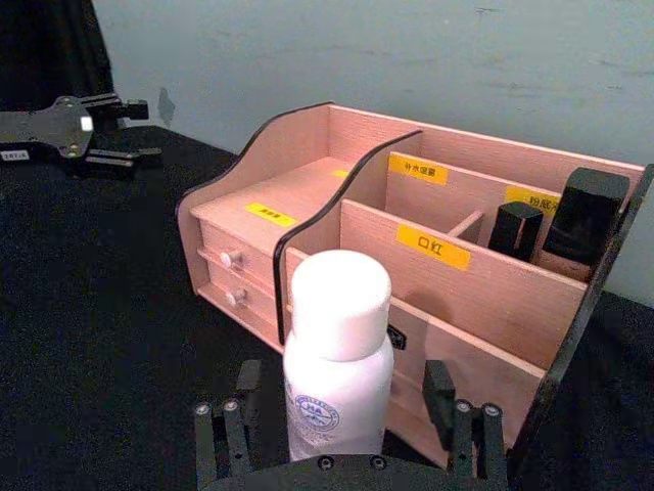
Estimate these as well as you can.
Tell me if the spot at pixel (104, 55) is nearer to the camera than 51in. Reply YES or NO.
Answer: YES.
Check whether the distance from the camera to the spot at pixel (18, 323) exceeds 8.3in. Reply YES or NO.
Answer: YES.
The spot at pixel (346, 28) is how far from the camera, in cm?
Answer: It's about 45.5cm away.
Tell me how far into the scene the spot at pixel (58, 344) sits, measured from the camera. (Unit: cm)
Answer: Around 30.9cm.
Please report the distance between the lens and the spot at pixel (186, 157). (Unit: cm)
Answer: 67.7cm, roughly.
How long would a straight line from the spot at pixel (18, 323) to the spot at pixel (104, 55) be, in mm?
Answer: That's roughly 742mm.
